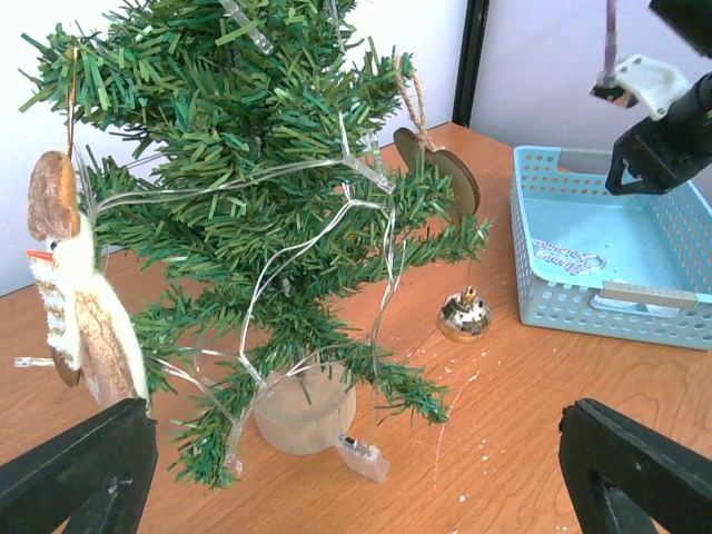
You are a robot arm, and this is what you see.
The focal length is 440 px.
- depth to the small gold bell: 30.5 centimeters
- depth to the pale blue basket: 39.7 centimeters
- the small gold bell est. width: 3.7 centimeters
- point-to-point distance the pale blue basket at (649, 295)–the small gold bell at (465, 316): 21.6 centimeters
